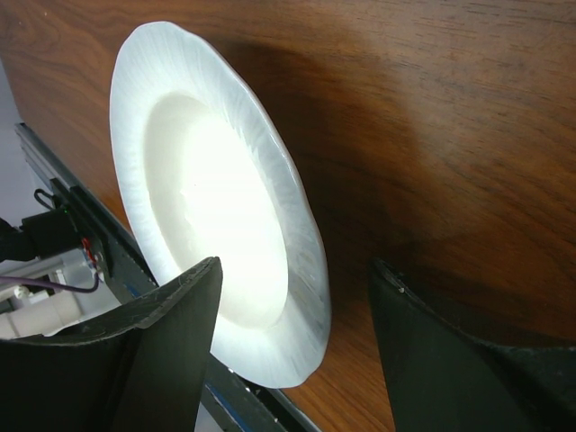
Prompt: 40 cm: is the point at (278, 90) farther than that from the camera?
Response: No

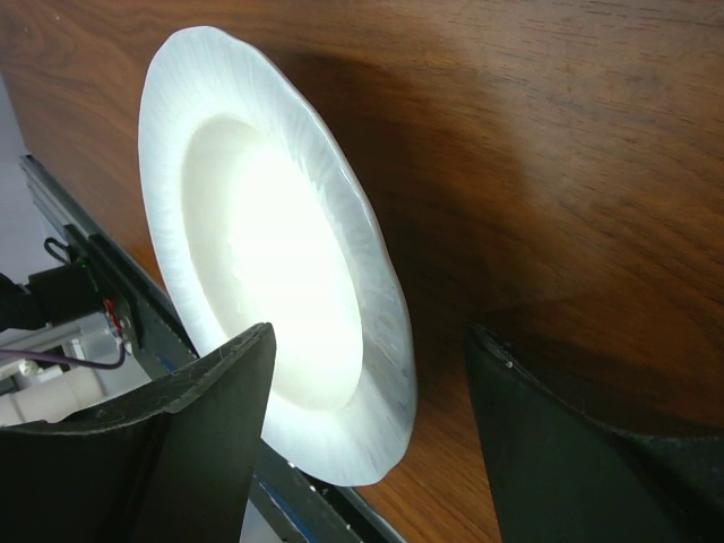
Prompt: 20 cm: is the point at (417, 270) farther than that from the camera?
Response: No

